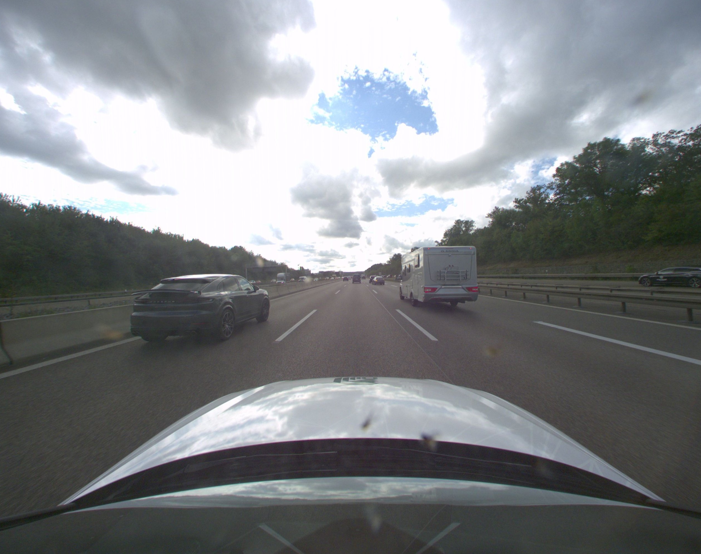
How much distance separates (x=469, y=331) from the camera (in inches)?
284

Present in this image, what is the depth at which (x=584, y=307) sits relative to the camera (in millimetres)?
11776

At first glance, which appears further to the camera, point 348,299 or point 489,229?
point 489,229

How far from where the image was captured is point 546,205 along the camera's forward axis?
53.1 metres

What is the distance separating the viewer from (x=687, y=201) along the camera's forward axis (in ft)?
79.1

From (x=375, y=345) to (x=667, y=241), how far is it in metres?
36.2

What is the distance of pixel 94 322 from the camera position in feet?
13.4

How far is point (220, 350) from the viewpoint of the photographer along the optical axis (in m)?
5.82

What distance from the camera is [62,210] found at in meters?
61.3

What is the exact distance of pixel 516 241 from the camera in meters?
50.0

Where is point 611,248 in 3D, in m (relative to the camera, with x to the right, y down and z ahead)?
(30.33, -3.22, 31.08)

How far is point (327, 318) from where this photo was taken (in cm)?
1008

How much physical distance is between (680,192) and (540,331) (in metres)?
35.5

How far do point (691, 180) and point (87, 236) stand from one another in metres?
89.5

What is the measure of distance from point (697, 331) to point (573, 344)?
4257mm

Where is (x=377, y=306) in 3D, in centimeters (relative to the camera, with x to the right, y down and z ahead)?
(130, 144, 1326)

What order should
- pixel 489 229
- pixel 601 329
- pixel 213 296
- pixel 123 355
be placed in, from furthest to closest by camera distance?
1. pixel 489 229
2. pixel 601 329
3. pixel 213 296
4. pixel 123 355

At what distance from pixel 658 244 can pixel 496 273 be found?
25.9 m

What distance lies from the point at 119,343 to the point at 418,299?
409 inches

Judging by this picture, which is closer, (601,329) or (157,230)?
(601,329)

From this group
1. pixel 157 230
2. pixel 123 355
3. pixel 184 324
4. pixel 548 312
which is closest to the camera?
pixel 123 355

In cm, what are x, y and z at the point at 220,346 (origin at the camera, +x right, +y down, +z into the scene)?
(-293, 155, 608)

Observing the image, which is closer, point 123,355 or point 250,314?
point 123,355
